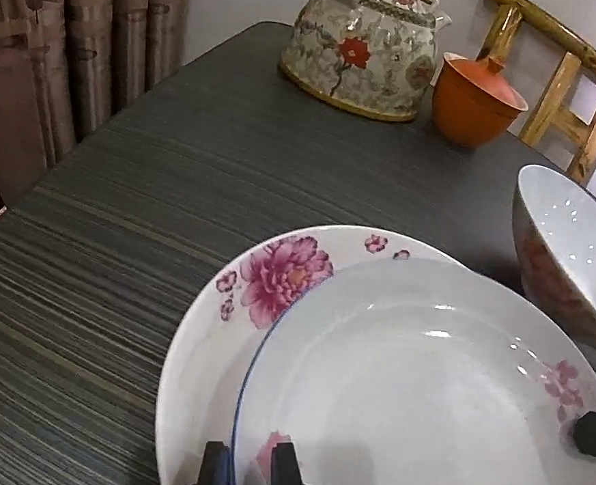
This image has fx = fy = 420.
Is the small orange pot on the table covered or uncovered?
Covered with its lid
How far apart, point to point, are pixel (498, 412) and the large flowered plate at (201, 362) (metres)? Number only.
0.136
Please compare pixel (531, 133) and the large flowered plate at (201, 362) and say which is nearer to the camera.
large flowered plate at (201, 362)
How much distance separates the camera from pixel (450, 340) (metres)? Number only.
0.182
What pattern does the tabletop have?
Thin streaky stripes, like wood grain
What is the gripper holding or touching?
The gripper appears to be gripping the rim of the top plate.
